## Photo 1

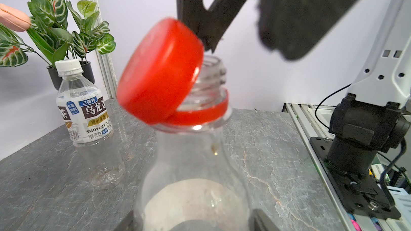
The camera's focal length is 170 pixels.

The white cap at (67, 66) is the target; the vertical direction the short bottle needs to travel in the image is up.
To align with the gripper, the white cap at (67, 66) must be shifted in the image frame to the right.
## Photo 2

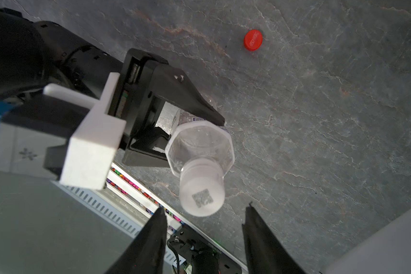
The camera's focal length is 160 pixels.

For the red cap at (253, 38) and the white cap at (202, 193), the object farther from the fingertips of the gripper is the red cap.
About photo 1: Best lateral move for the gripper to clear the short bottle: right.
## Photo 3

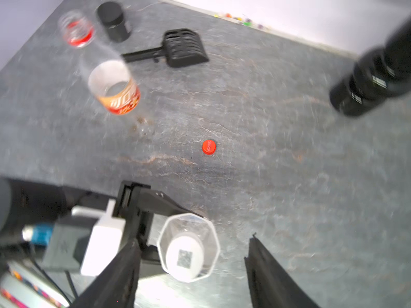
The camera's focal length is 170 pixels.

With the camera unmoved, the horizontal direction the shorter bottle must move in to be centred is right.
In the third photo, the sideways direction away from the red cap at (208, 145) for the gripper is left.
